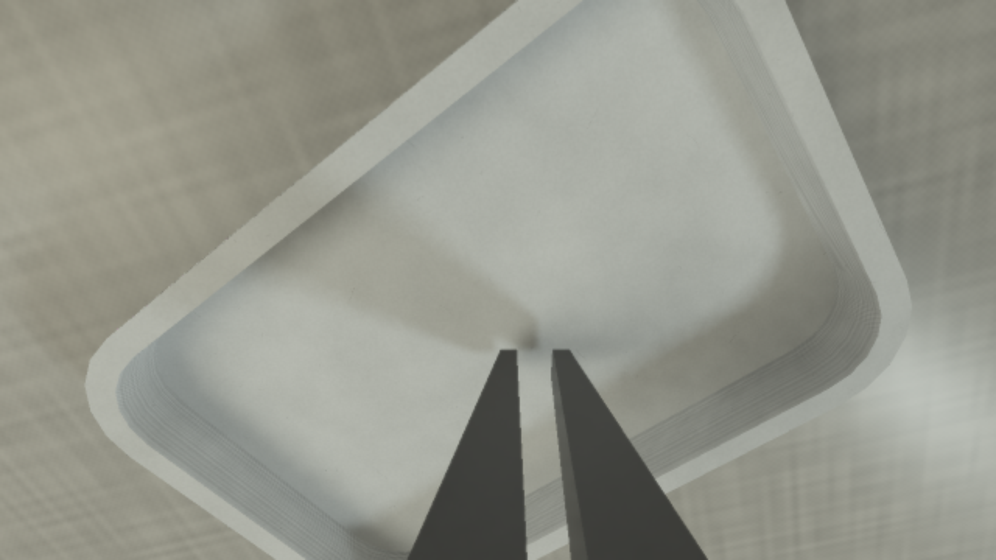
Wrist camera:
What's the straight-line gap from fingertip to the tray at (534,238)? Report lengths in inches. 1.5 inches
What's the straight-line gap from fingertip to the spot at (428,162)? Report lengths in inches. 2.7 inches
What's the straight-line gap from fingertip to the spot at (461,117)? Report lengths in inches. 3.0 inches
What's the straight-line gap from fingertip to the spot at (925,413)? Report lengths in inches. 5.7 inches
